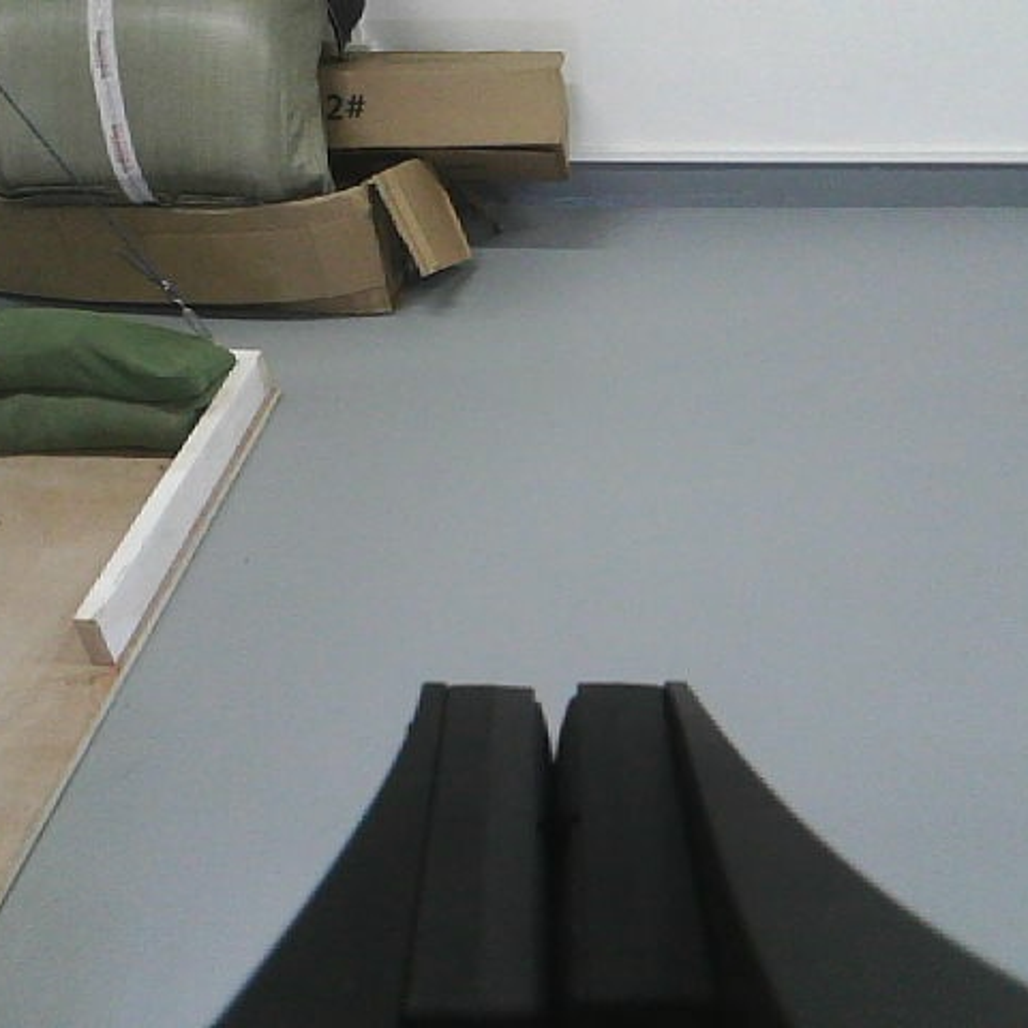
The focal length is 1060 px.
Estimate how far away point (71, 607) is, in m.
1.458
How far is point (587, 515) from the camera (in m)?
1.614
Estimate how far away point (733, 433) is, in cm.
177.6
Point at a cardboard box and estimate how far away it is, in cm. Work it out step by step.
Position in the image: (485, 116)
Edge pixels: (444, 52), (444, 174)
Span in pixels = 174 - 52 = 122 px
Actual span ≈ 26.1 cm
Distance from the camera = focal length · actual span / span in pixels = 1060 · 26.1 / 122 = 226.8 cm
